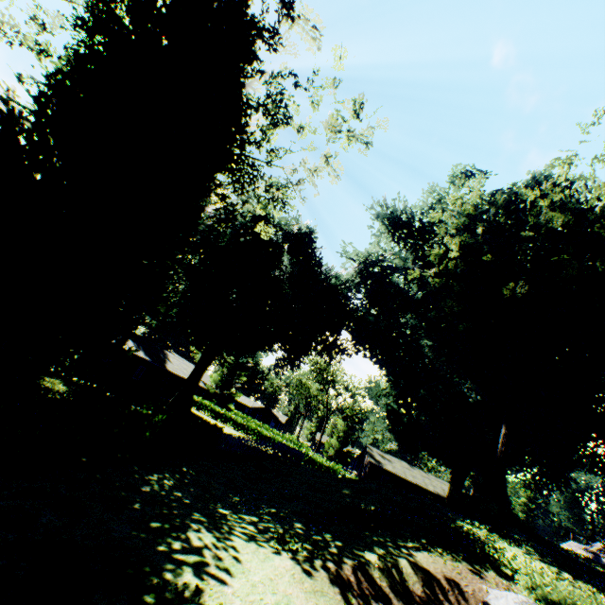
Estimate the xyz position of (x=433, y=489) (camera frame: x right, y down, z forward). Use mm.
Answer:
(18584, 26500, 42938)

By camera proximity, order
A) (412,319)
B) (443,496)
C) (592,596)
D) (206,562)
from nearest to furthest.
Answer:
(206,562) → (592,596) → (412,319) → (443,496)

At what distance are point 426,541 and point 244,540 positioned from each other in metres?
8.14

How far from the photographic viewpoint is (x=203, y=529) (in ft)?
26.0

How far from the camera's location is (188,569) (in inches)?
229

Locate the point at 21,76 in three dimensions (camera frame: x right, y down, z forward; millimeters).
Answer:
(-10568, -8508, 11367)

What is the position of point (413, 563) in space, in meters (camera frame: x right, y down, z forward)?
(3.54, 8.34, 9.65)

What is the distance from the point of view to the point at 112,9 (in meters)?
10.2

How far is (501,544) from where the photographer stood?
43.9ft

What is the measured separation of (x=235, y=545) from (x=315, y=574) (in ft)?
6.66

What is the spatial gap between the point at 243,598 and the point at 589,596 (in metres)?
11.2

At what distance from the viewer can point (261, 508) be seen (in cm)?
1170

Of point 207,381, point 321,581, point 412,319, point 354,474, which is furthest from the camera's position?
point 207,381

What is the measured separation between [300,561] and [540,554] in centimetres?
1286

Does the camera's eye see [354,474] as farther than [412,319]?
Yes

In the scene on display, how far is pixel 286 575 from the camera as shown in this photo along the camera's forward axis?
22.2 ft

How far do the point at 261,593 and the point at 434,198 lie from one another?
34.1 meters

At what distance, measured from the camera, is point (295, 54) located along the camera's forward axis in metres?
11.5

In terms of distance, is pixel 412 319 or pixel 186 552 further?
pixel 412 319

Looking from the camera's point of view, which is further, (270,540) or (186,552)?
(270,540)

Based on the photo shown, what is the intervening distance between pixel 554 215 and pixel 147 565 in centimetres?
2635

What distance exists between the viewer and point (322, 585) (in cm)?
687

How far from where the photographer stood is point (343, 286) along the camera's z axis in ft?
123
